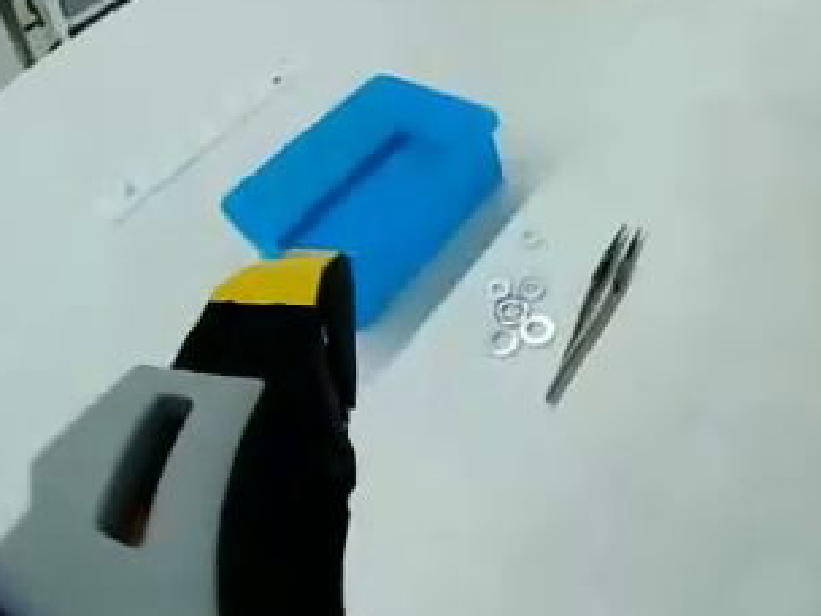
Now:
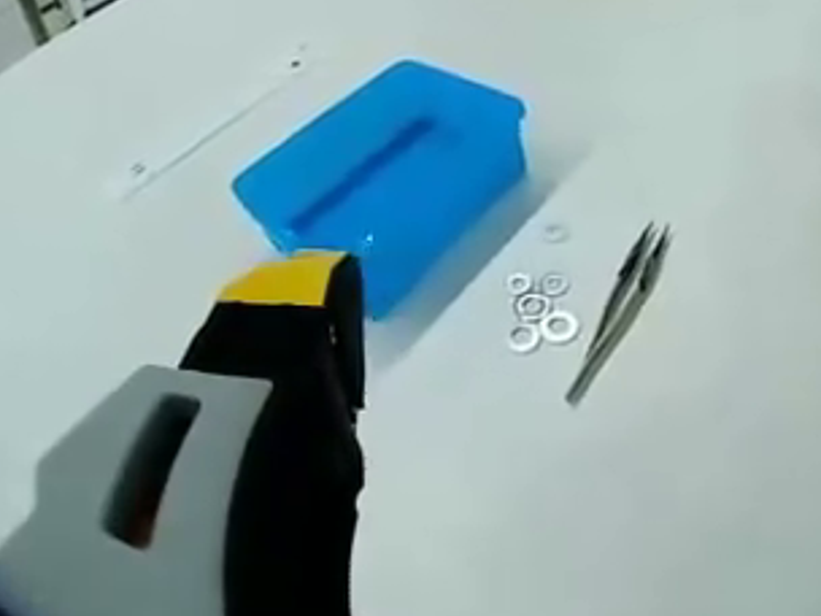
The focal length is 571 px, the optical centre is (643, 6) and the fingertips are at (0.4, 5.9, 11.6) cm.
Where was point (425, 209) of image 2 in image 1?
[405, 221]
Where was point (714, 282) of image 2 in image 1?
[687, 284]
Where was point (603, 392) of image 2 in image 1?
[581, 392]
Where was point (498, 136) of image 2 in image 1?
[473, 147]
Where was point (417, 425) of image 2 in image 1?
[406, 429]
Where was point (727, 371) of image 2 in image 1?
[699, 369]
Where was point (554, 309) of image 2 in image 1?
[532, 313]
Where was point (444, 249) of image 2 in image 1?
[425, 260]
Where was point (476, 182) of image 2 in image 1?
[453, 192]
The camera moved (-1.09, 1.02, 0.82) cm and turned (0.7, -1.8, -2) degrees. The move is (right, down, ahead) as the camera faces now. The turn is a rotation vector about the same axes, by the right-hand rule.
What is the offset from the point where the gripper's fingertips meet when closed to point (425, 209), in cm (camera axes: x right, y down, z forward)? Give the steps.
In image 1: (405, 221)
Lens distortion: too large to triangulate
Depth by eye ≈ 27.8 cm
Right of the camera ≈ -11.8 cm
Down from the camera ≈ 10.9 cm
From the fingertips = (right, down, depth) - fingertips = (-11.8, 10.9, 27.8) - (0.4, 5.9, 11.6) = (-12.2, 5.0, 16.2) cm
Is that point where the fingertips would close? no
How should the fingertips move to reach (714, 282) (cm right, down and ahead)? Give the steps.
In image 1: (687, 284)
Lens distortion: too large to triangulate
Depth by eye ≈ 27.6 cm
Right of the camera ≈ 3.8 cm
Down from the camera ≈ 14.6 cm
From the fingertips = (right, down, depth) - fingertips = (3.8, 14.6, 27.6) - (0.4, 5.9, 11.6) = (3.4, 8.7, 16.0) cm
Is that point where the fingertips would close? no
